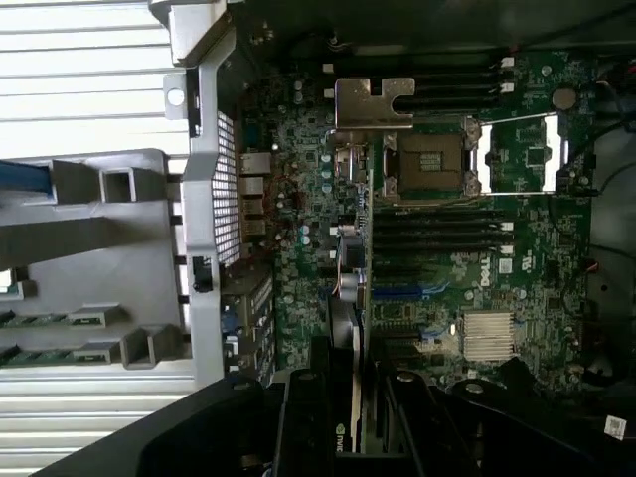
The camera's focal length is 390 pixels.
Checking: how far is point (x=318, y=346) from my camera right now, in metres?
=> 0.139 metres
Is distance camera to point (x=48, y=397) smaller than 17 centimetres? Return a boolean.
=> False
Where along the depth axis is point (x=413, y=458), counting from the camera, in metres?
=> 0.073 metres
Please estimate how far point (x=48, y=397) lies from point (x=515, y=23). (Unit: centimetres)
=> 54.5 centimetres
